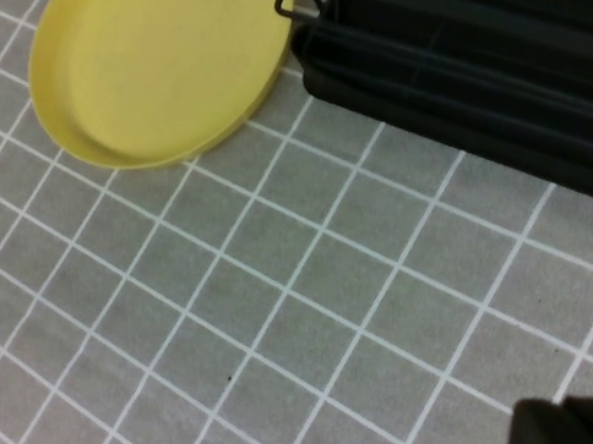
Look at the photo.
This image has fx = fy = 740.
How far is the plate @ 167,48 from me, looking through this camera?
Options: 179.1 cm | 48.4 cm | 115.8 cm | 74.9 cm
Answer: 48.4 cm
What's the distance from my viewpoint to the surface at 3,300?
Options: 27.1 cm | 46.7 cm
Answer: 46.7 cm
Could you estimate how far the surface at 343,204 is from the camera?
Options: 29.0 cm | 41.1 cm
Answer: 41.1 cm
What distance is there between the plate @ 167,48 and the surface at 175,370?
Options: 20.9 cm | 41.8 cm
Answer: 20.9 cm
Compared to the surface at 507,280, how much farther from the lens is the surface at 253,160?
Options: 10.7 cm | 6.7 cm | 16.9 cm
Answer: 6.7 cm
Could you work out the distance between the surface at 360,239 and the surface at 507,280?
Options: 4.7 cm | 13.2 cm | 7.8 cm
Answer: 7.8 cm
